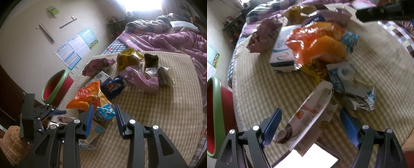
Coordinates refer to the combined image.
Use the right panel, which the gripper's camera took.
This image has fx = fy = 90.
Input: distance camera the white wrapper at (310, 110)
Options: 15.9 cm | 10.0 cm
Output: 10.0 cm
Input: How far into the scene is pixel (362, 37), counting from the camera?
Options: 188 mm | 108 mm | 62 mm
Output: 188 mm
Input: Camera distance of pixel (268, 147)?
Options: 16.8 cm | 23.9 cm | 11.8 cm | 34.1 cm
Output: 11.8 cm
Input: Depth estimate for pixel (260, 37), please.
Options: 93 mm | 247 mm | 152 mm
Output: 152 mm
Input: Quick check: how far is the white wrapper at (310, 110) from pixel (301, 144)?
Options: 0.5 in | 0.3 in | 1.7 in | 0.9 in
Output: 1.7 in
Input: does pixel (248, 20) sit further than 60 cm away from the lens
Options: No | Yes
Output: Yes
